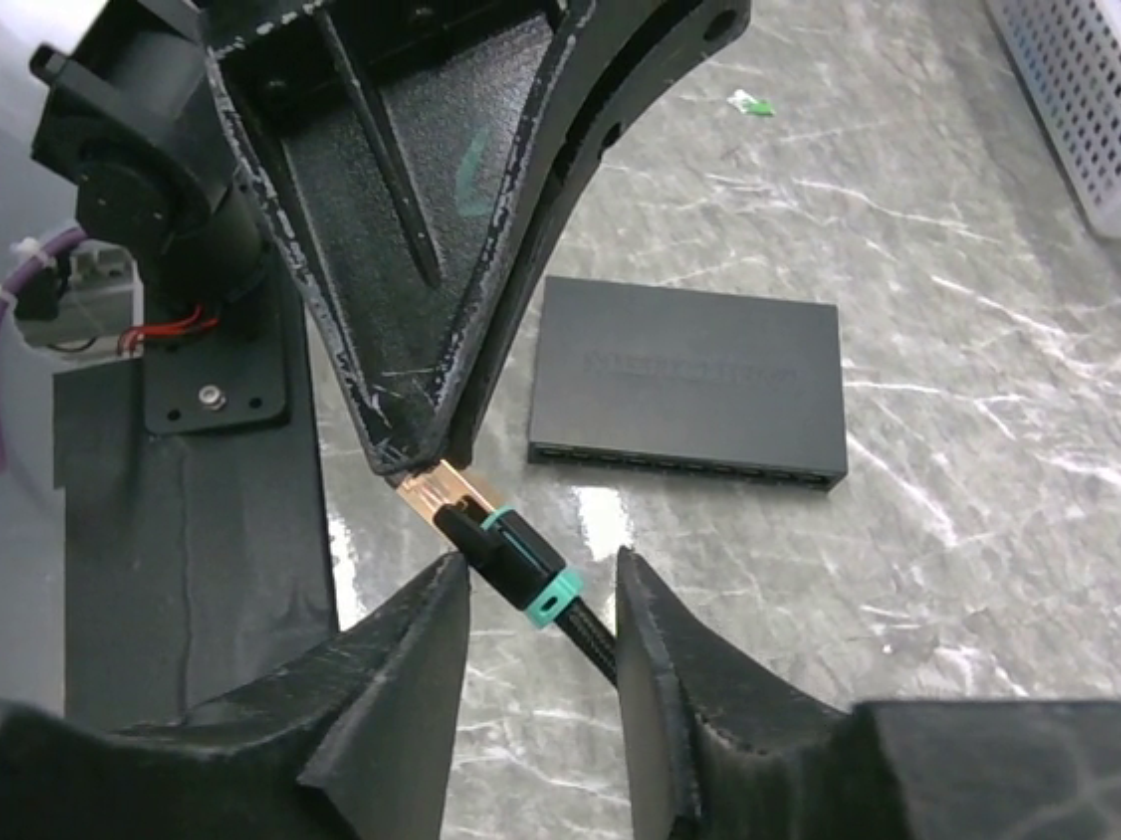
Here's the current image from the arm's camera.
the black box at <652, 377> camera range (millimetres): 400
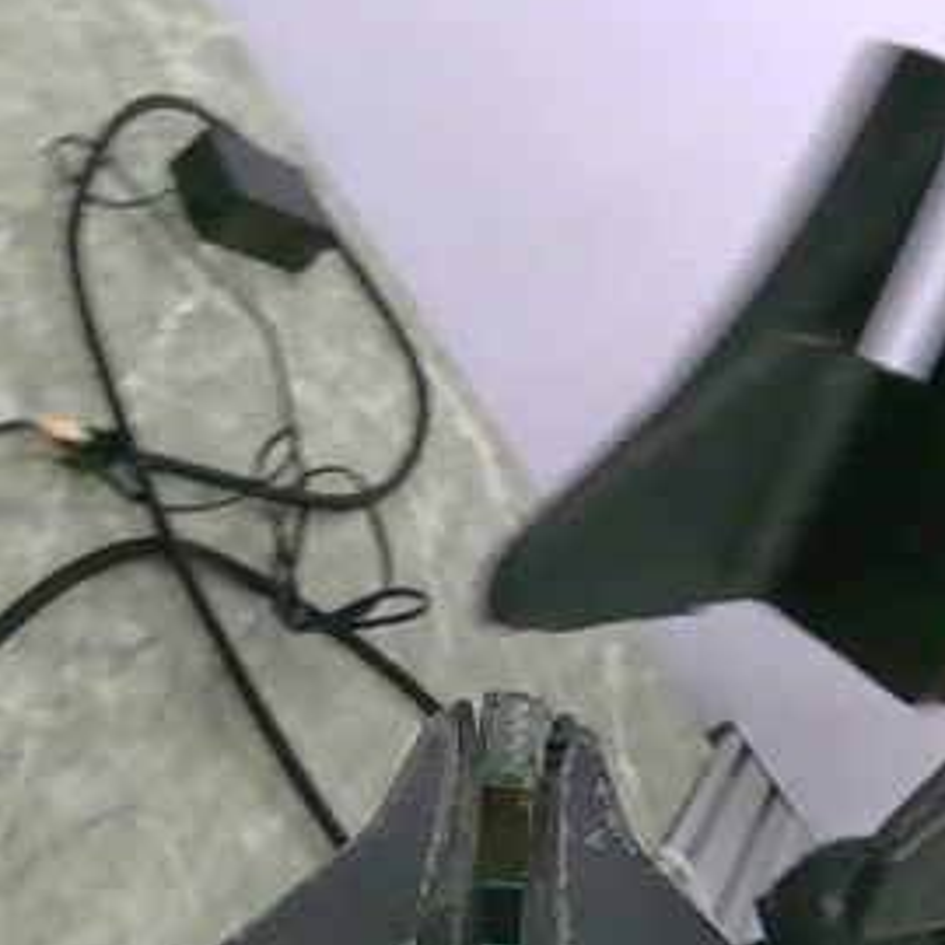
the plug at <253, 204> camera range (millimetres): 600
